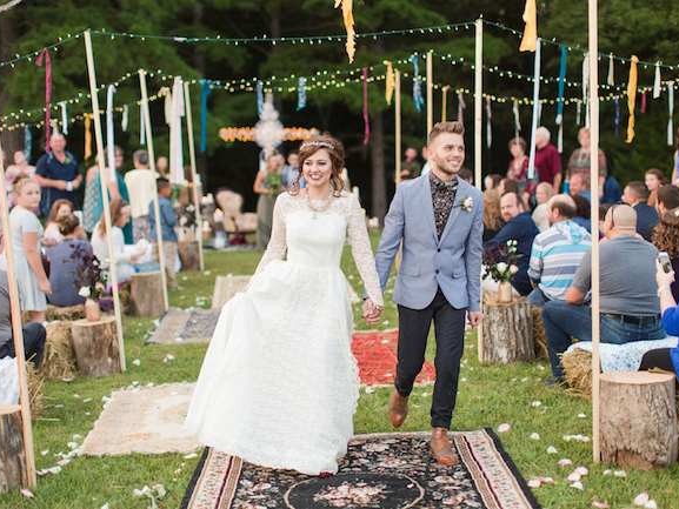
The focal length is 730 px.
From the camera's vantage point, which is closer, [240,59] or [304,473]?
[304,473]

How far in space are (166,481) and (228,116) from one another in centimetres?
1596

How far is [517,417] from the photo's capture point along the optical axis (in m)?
4.46

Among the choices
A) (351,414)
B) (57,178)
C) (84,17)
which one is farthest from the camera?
(84,17)

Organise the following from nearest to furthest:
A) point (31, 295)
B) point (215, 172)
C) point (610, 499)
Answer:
point (610, 499)
point (31, 295)
point (215, 172)

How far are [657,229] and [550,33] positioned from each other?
44.9 feet

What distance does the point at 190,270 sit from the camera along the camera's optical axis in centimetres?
1206

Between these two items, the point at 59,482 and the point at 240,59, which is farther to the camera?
the point at 240,59

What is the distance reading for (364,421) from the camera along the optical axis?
4.52 metres

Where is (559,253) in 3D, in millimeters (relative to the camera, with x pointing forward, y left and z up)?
(5485, -1669, 9)

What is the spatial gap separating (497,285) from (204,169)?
43.6ft

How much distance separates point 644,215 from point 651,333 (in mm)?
2536

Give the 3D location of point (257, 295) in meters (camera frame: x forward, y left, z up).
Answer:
(3.89, 0.44, -0.22)

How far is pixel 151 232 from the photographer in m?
10.8

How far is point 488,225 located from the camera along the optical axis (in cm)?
726

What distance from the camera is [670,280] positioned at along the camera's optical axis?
11.9 ft

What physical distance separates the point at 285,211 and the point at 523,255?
3074 millimetres

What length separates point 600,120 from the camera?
19342mm

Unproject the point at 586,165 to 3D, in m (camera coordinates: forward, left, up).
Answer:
(9.60, -3.28, 1.19)

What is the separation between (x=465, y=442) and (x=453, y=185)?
4.76 feet

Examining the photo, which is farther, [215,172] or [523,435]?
[215,172]

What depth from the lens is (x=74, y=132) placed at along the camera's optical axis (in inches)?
712

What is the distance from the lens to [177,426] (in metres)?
4.59
